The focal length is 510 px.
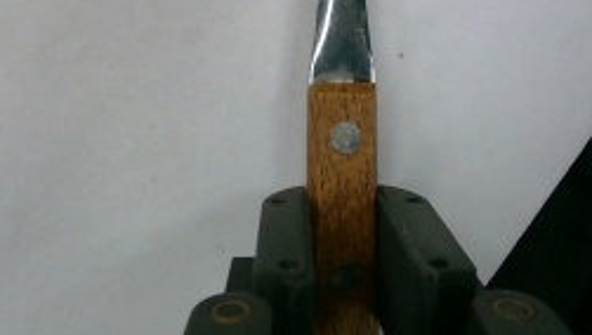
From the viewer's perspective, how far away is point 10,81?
10.9 cm

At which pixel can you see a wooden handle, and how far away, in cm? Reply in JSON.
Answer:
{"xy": [343, 147], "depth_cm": 8.7}

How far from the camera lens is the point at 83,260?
0.355 ft

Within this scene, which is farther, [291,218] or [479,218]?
[479,218]

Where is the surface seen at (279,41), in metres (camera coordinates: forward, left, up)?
(0.110, 0.003, 0.027)

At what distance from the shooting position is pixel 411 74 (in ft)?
0.362

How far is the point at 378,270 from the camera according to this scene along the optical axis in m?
0.086

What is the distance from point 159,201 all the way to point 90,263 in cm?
2.0

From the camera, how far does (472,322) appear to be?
65 millimetres

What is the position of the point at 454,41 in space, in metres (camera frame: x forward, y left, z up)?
(0.111, -0.034, 0.027)

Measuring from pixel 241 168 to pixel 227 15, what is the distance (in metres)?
0.033

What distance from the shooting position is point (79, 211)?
10.9 cm

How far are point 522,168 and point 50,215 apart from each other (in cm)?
10.2

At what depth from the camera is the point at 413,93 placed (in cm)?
11.0

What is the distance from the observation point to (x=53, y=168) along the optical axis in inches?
4.29

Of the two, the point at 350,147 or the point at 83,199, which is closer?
the point at 350,147

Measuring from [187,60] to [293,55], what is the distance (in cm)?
2.2
